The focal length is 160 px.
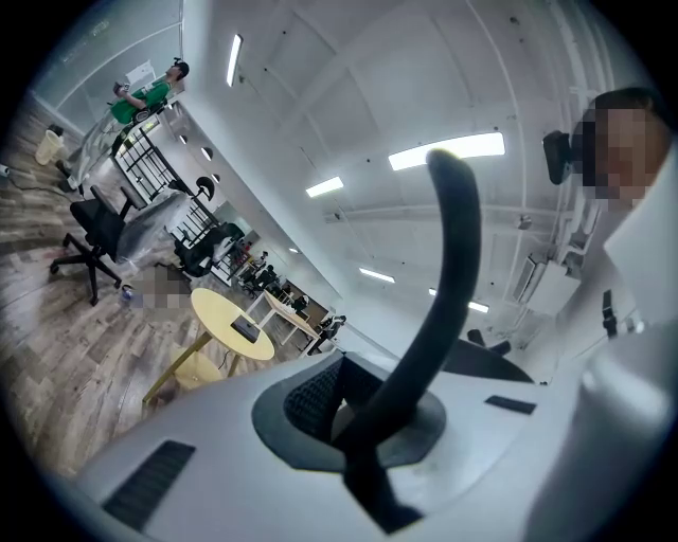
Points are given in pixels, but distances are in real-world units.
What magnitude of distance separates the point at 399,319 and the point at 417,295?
937 mm

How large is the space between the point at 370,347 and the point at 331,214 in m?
4.400

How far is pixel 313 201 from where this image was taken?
480.4 cm

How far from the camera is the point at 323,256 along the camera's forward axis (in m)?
5.530

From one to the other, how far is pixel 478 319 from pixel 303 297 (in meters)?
5.613

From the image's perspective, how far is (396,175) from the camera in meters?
2.621

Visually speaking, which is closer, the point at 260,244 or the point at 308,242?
the point at 308,242

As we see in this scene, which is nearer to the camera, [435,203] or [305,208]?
[435,203]

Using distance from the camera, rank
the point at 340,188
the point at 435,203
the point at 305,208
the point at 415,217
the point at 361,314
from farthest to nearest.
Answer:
the point at 361,314 → the point at 305,208 → the point at 340,188 → the point at 415,217 → the point at 435,203

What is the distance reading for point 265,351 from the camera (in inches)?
34.00

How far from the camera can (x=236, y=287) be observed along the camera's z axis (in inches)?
176.18

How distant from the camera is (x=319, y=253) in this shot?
5406 millimetres

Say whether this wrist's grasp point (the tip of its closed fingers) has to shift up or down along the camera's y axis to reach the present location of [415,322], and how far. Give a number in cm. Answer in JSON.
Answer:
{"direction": "down", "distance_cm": 145.2}

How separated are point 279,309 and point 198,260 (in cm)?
137.4

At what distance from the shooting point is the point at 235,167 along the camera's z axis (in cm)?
324.6

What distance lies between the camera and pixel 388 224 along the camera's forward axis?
142.76 inches

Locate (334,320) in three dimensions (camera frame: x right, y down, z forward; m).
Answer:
(-0.214, 1.397, 4.614)

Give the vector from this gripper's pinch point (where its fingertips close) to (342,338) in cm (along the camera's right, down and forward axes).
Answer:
(3.5, 225.5, 530.8)

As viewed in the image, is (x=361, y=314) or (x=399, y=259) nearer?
(x=399, y=259)

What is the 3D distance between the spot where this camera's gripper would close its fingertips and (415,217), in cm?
339.6

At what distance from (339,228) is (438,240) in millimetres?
3049

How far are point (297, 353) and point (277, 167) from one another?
16.750ft

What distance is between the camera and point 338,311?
20.553 feet

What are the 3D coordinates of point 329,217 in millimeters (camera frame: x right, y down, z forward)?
(-373, -1816, 5024)

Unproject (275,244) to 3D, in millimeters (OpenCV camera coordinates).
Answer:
(-2685, -1201, 6223)

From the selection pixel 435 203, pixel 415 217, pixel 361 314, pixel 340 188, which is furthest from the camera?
pixel 361 314

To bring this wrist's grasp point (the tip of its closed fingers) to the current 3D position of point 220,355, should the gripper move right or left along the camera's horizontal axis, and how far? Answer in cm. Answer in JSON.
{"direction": "left", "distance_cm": 148.1}
